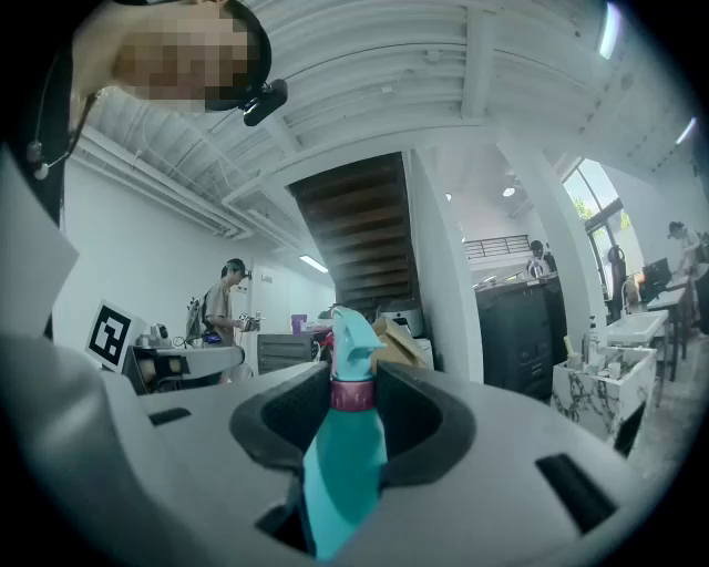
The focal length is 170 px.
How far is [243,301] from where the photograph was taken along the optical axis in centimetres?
248.1

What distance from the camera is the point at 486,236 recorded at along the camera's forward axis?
5497 mm

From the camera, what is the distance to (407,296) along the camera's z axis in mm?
2687

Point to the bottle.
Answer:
(346, 443)

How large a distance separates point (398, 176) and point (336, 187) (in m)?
0.689

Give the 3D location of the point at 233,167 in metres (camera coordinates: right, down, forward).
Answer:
(-1.260, -1.182, 1.306)

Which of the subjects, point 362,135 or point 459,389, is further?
point 362,135

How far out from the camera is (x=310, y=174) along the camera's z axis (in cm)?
146.6

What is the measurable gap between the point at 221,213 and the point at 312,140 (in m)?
1.437

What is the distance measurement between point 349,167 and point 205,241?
2096mm

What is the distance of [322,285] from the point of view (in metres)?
4.717

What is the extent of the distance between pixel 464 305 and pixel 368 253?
5.236ft

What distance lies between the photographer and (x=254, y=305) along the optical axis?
2.573 meters

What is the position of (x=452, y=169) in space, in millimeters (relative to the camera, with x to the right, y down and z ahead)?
(2652, -3046, 3683)

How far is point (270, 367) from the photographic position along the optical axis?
1.075 meters

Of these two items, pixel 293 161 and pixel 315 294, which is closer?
pixel 293 161

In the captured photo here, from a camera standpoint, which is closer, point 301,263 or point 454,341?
point 454,341

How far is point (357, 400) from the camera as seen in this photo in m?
0.088
